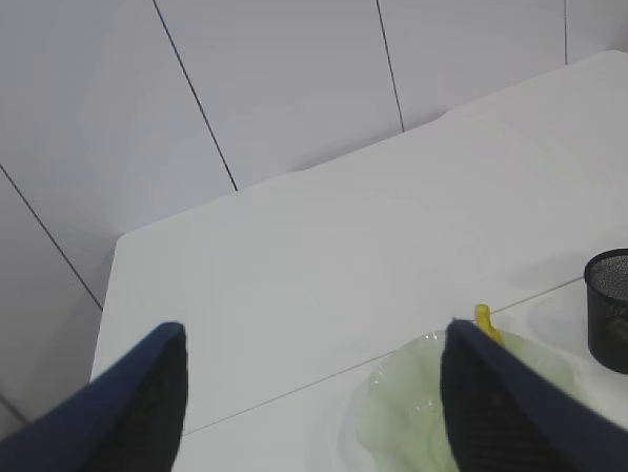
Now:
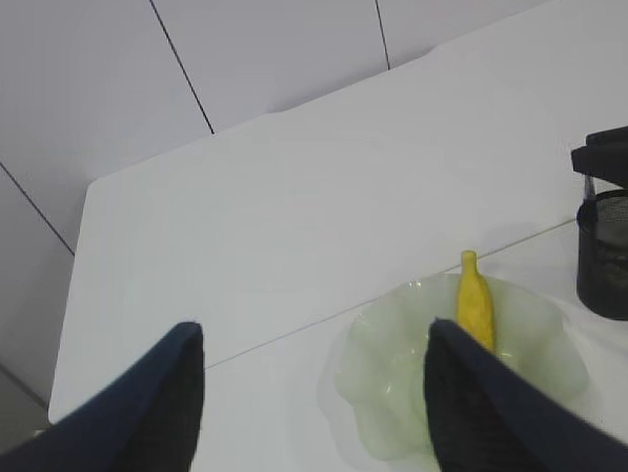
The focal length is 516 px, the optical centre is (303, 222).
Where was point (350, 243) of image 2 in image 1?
[368, 297]
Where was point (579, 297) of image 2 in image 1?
[590, 352]
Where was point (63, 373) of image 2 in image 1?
hidden
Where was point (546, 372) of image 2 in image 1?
hidden
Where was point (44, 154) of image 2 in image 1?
[78, 209]
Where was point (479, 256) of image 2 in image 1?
[492, 311]
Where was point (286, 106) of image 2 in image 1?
[306, 165]
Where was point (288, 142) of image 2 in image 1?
[308, 199]
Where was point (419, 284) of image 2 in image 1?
[435, 337]
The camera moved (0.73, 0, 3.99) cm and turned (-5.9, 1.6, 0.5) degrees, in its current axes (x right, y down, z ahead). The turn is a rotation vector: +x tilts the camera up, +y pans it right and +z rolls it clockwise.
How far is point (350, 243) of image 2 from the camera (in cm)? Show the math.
In image 1: (368, 297)
Lens distortion: small
Corrected for the turn = (368, 297) rotated by (5.9, -1.6, -0.5) degrees = (353, 243)
Disparity in x = 353 - 350 = 3 px, too small to triangulate
Depth by eye ≈ 71.9 cm
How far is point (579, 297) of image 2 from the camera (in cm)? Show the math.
In image 1: (590, 352)
Lens distortion: small
Corrected for the turn = (590, 352) rotated by (5.9, -1.6, -0.5) degrees = (567, 293)
Disparity in x = 567 - 579 = -12 px
Pixels from centre = 567 - 303 = 264 px
Depth = (focal length * move right - pixels from centre * move ahead) / disparity = (516 * 0.73 - 264 * 3.99) / (-12) = (376.68 - 1053.36) / (-12) = -676.68 / (-12) = 56.4 cm
